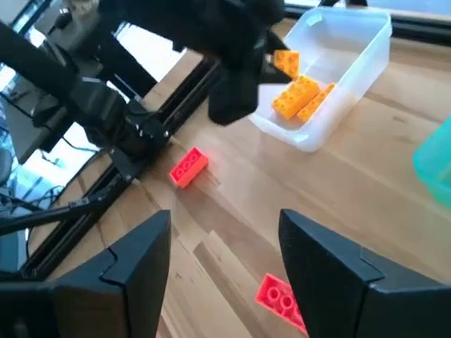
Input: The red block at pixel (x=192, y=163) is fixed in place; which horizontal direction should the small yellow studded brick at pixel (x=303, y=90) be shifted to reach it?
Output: left
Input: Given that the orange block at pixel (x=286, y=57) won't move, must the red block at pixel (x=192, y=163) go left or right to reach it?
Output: right
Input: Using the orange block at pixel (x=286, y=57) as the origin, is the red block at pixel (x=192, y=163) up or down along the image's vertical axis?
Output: down
